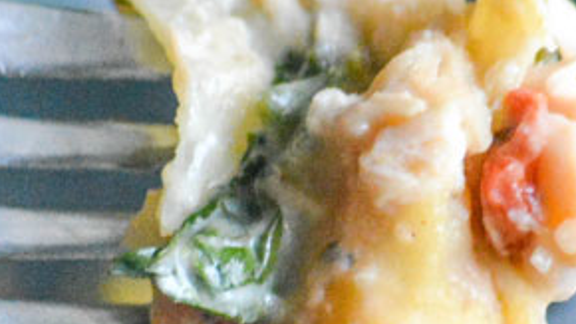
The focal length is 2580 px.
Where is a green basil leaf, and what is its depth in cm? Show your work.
Location: (241, 213)
Edge pixels: (193, 305), (318, 62)
Size in the image = sqrt((318 - 193)**2 + (305 - 62)**2) = 273 px
True size ~ 1.8 cm
Distance = focal length * true size / size in the image = 2580 * 1.8 / 273 = 17.0 cm
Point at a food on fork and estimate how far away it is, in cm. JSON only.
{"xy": [374, 197], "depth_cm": 16.5}
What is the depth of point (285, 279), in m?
0.169
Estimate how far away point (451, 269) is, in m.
0.167
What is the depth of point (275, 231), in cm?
16.8
